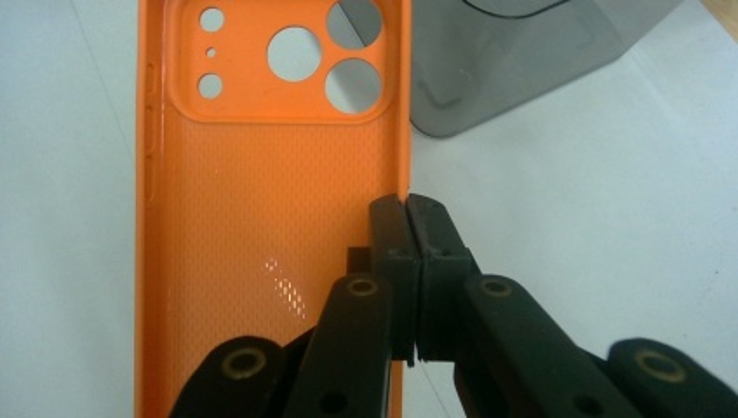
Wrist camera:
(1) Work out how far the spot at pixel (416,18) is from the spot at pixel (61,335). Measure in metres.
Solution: approx. 0.22 metres
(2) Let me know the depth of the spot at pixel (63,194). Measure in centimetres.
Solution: approx. 20 centimetres
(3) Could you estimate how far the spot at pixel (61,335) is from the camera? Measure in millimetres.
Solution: approx. 184 millimetres
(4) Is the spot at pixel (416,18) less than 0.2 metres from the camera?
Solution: yes
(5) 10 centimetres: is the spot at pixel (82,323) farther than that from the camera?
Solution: yes
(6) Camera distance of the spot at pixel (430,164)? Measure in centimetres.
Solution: approx. 22 centimetres
